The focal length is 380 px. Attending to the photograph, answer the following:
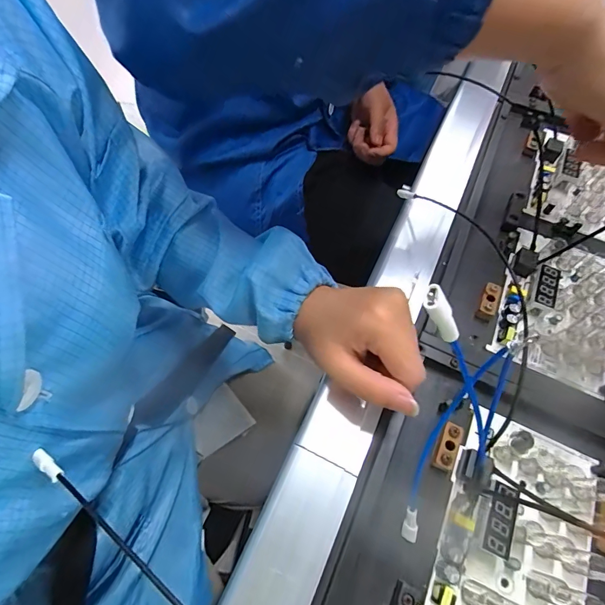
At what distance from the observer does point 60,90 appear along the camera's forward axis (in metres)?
0.208

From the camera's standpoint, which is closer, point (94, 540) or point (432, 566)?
point (432, 566)

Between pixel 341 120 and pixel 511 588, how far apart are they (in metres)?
0.627

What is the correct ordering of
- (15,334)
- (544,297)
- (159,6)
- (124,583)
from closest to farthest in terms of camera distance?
(15,334), (159,6), (544,297), (124,583)

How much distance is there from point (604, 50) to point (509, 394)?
9.02 inches

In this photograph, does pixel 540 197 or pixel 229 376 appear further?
pixel 229 376

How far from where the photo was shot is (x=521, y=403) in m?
0.284

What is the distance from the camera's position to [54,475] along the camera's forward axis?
0.671 ft

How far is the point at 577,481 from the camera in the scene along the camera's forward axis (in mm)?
256

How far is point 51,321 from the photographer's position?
0.194 m

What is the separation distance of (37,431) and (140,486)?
0.199 metres

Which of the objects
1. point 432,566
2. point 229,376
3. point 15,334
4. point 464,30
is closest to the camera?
point 15,334

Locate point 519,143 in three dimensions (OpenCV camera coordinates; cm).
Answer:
(24.2, -17.8, 41.9)

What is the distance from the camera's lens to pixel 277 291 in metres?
0.284

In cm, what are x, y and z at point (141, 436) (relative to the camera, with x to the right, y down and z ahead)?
(-15.2, 12.5, 36.6)

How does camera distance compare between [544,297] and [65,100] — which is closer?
[65,100]

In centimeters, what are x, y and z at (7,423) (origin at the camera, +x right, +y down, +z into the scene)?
(-14.4, 5.8, 18.9)

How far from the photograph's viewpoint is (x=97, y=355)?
233mm

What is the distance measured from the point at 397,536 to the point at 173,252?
266 mm

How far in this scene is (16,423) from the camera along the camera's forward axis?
0.632 ft

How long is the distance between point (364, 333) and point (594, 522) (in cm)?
18.4

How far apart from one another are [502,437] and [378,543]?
0.114 metres

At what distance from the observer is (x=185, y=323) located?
489 mm
